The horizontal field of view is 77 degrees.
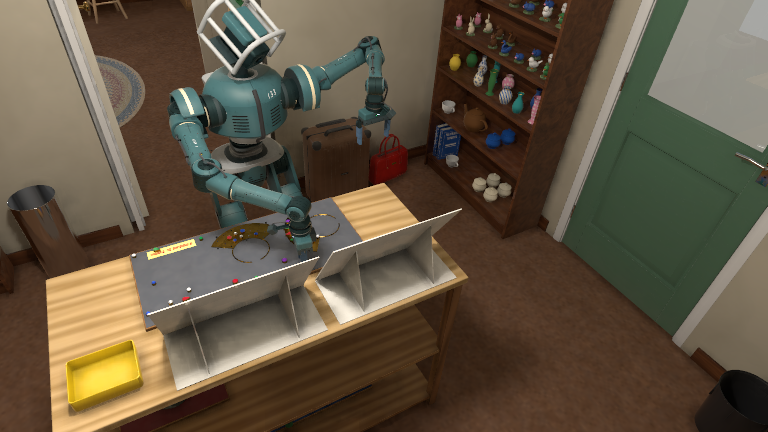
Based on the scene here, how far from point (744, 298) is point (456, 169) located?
69.95 inches

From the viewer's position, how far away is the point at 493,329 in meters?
2.454

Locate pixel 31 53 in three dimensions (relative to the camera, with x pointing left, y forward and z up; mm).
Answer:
(1521, 2094, 701)

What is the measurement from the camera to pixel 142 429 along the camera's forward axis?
61.40 inches

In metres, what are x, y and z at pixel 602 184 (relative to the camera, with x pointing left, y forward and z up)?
(-1.164, 2.585, 0.168)

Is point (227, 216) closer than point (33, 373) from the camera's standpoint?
Yes

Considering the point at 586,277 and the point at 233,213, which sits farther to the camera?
the point at 586,277

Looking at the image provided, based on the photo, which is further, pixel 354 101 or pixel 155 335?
pixel 354 101

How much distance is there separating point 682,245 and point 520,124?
964 millimetres

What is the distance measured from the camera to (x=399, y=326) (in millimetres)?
1937

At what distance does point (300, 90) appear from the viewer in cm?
176.3

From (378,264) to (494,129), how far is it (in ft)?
5.875

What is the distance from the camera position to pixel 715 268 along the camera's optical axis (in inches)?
85.41

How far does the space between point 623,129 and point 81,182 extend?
2.766 metres

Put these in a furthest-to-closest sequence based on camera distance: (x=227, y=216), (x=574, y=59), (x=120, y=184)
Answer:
1. (x=120, y=184)
2. (x=574, y=59)
3. (x=227, y=216)

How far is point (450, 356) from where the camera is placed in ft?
7.612

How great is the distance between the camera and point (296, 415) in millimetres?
1636

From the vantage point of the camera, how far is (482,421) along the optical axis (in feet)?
6.829

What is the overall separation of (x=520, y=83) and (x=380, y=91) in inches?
57.34

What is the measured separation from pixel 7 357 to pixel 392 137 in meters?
2.446

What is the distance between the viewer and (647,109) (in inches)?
88.27

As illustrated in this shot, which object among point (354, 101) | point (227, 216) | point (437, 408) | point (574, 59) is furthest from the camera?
point (354, 101)

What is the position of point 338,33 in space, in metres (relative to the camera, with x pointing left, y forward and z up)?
(0.257, 2.737, 1.029)
